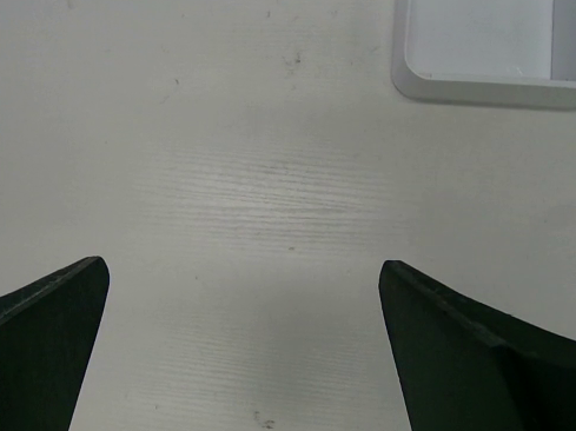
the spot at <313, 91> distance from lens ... 13.9 in.
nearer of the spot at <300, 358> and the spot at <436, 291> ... The spot at <436, 291>.
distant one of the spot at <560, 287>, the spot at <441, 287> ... The spot at <560, 287>.
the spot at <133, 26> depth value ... 14.1 in.
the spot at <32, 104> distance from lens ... 13.9 in.
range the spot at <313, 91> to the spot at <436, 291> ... 10.5 in.
